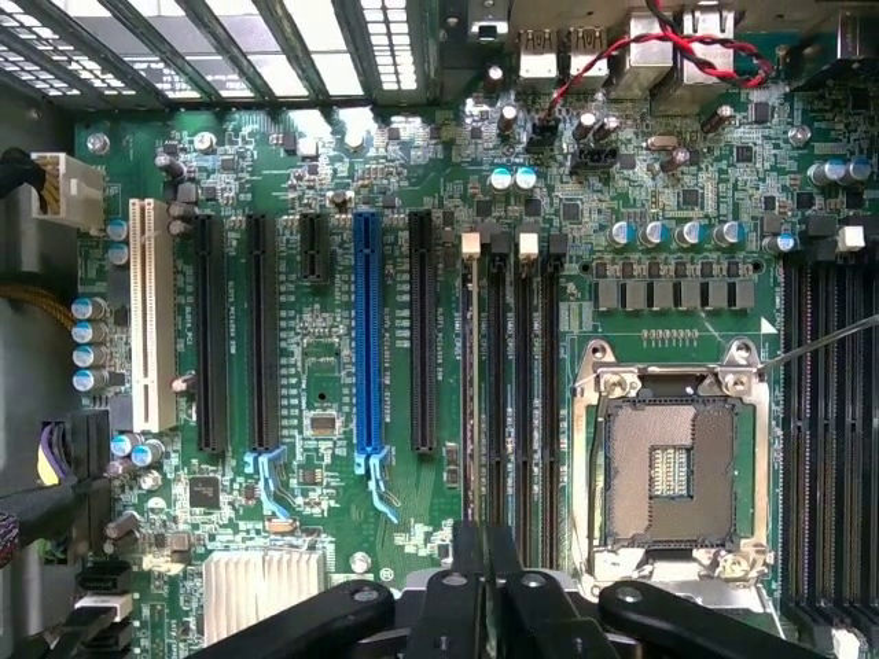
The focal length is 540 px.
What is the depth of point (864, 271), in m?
0.203
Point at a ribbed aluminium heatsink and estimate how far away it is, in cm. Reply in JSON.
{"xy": [254, 584], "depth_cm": 20.6}
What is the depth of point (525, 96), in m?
0.206
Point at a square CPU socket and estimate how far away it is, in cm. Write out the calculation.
Location: (673, 474)
Opposite edges: (670, 398), (670, 547)
Span in the image = 547 - 398 = 149 px
Physical span: about 5.8 cm
Distance = focal length * physical span / span in the image = 540 * 5.8 / 149 = 21.0 cm
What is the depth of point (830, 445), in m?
0.207
